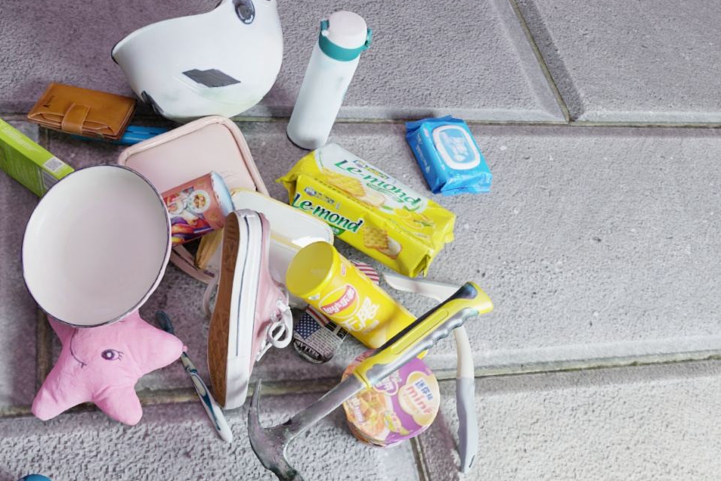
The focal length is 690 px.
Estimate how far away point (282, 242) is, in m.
0.864
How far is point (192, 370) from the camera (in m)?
0.841
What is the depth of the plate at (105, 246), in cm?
80.0
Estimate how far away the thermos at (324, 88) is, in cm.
99.9
